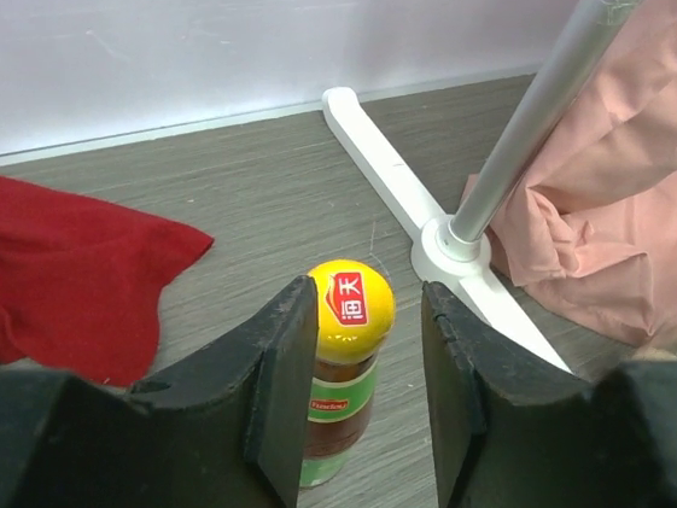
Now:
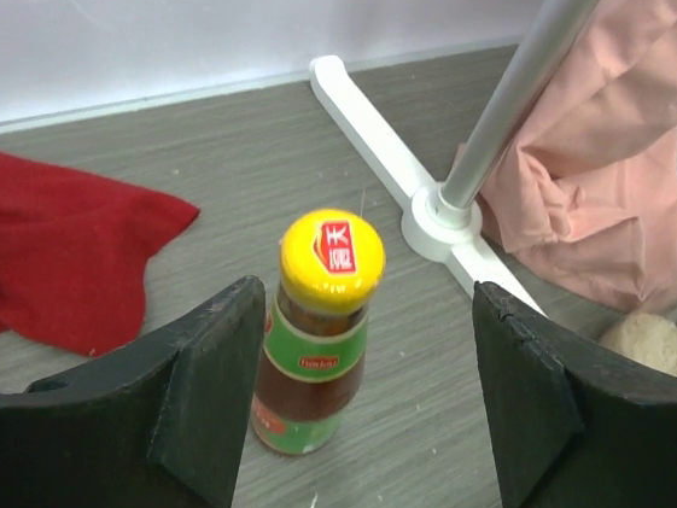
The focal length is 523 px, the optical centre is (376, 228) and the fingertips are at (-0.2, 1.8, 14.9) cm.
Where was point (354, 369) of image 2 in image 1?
[362, 411]
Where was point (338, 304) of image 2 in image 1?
[349, 353]
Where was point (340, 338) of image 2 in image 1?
[350, 383]
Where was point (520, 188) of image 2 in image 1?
[529, 226]
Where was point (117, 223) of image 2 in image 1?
[134, 253]
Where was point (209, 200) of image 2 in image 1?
[223, 230]
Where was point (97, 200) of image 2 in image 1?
[114, 230]
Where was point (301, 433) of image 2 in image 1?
[309, 469]
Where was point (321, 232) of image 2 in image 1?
[334, 283]
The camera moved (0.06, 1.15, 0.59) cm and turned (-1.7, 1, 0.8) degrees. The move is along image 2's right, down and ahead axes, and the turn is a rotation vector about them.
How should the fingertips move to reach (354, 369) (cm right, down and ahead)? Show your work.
Match in image 1: (362, 411)
Lens distortion: small
Corrected for the turn = (362, 411) rotated by (1.7, -1, -0.8) degrees = (355, 394)
Disparity in y = 394 − 369 = 25 px
Pixels from centre = 394 − 228 = 166 px
Depth = (focal length × move down − pixels from centre × move ahead) ÷ disparity = (523 × 1.15 − 166 × 0.59) ÷ 25 = (601.45 − 97.94) ÷ 25 = 503.51 ÷ 25 = 20.1 cm
Right of the camera = (x − centre x) × depth ÷ focal length = (354 − 376) × 20.1 ÷ 523 = -0.8 cm
Down from the camera = (y − centre y) × depth ÷ focal length = (369 − 228) × 20.1 ÷ 523 = 5.4 cm
From the fingertips = (right, down, depth) − fingertips = (-0.8, 5.4, 20.1) − (-0.2, 1.8, 14.9) = (-0.6, 3.6, 5.2) cm
Between the fingers? no
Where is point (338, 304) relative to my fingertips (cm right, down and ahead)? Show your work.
Match in image 1: (349, 353)
Lens distortion: small
Corrected for the turn = (349, 353) rotated by (1.7, -1, -0.8) degrees = (342, 337)
Disparity in y = 337 − 304 = 33 px
Pixels from centre = 337 − 228 = 109 px
Depth = (focal length × move down − pixels from centre × move ahead) ÷ disparity = (523 × 1.15 − 109 × 0.59) ÷ 33 = (601.45 − 64.31) ÷ 33 = 537.14 ÷ 33 = 16.3 cm
Right of the camera = (x − centre x) × depth ÷ focal length = (338 − 376) × 16.3 ÷ 523 = -1.2 cm
Down from the camera = (y − centre y) × depth ÷ focal length = (304 − 228) × 16.3 ÷ 523 = 2.4 cm
From the fingertips = (right, down, depth) − fingertips = (-1.2, 2.4, 16.3) − (-0.2, 1.8, 14.9) = (-1.0, 0.6, 1.4) cm
Between the fingers? maybe
